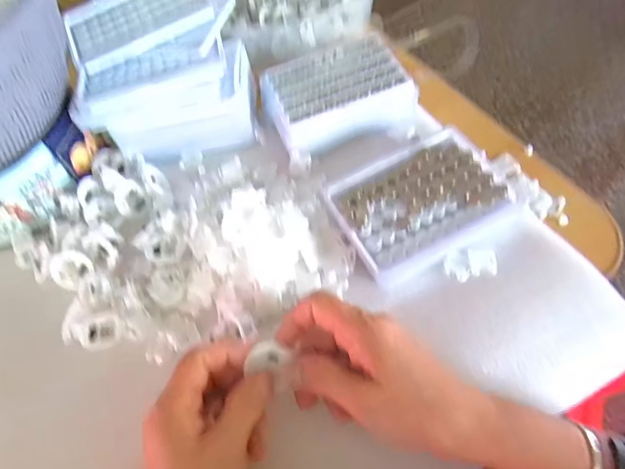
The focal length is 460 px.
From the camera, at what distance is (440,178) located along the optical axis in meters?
0.370

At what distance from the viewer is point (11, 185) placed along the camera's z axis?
1.284 ft

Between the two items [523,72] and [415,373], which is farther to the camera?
[523,72]

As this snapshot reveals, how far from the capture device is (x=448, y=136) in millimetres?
399

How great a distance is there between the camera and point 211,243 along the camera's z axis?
1.211ft

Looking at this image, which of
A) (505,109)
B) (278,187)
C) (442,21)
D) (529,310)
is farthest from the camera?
(442,21)

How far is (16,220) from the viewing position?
0.412 m

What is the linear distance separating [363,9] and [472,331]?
1.265 feet

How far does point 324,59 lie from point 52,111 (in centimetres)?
25.2

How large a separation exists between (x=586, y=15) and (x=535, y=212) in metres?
1.648

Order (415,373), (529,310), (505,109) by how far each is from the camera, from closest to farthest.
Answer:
(415,373), (529,310), (505,109)

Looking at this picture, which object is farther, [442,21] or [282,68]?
[442,21]

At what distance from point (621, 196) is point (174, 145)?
3.926ft

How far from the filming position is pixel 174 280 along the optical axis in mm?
370

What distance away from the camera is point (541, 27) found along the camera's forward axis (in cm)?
160.6

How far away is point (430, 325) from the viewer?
13.12 inches

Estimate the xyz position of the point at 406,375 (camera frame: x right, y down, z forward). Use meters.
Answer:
(0.052, 0.078, 0.255)

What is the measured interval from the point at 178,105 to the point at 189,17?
0.078 metres

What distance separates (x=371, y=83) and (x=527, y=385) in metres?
0.283

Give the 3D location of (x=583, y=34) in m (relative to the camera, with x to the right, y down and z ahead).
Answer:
(0.935, -0.689, 1.583)

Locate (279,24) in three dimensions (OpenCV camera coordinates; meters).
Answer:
(-0.038, -0.239, 0.524)

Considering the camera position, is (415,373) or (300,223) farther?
(300,223)

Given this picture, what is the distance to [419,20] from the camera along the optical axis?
1.625 metres
